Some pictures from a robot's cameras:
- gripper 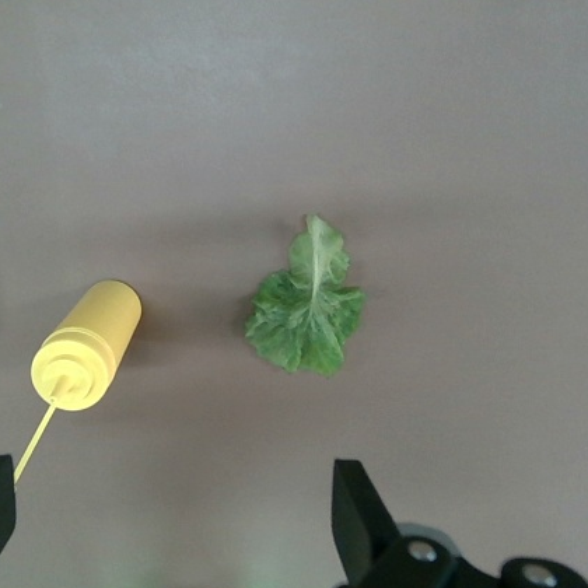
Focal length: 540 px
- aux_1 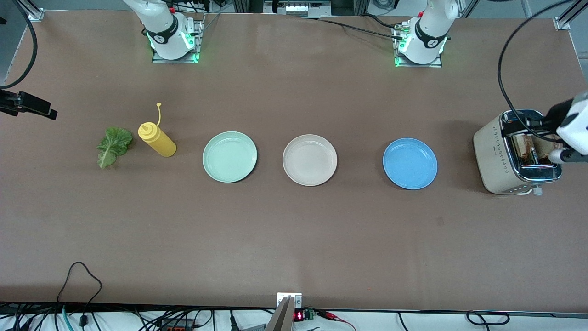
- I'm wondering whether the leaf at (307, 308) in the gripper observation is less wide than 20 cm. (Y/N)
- Y
